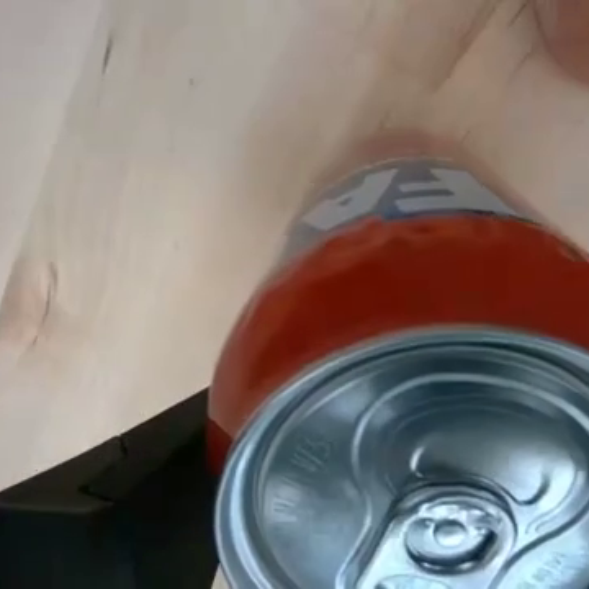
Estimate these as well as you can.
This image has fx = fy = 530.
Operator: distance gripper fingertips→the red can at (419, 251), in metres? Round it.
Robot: 0.05 metres
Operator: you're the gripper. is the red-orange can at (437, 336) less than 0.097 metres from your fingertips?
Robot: yes
